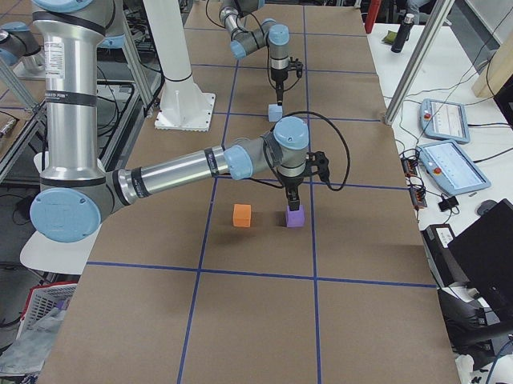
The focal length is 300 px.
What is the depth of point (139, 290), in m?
0.979
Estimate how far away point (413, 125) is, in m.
1.579
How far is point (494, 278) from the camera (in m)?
0.858
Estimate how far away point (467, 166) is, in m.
1.377
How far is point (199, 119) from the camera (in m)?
1.436
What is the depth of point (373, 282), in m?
0.997
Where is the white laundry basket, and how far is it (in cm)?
(41, 299), 161.9 cm
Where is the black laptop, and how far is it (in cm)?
(484, 252), 86.7 cm
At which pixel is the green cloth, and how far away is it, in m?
(391, 35), 2.033 m
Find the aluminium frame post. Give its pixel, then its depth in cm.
(439, 14), 101.9 cm
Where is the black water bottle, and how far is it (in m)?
(401, 38), 1.928 m
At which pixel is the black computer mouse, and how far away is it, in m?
(484, 206), 1.269 m
